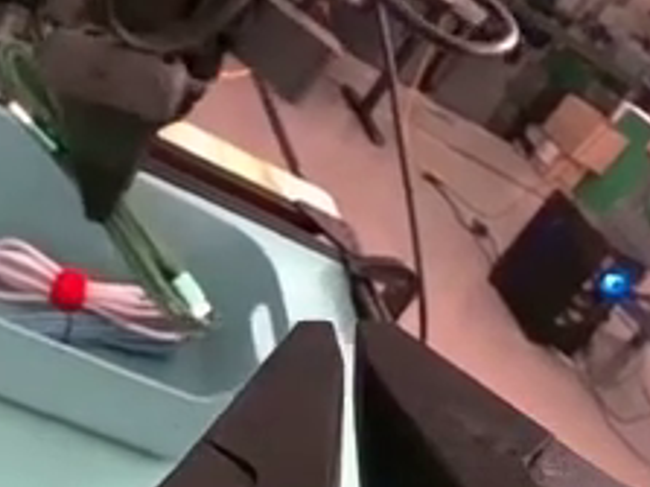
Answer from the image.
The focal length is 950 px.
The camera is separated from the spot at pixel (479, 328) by 327 cm.
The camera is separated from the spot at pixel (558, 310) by 349 cm.
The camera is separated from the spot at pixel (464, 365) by 295 cm.
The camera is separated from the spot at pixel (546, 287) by 356 cm.
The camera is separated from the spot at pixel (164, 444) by 46 cm.
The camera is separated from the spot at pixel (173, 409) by 44 cm.
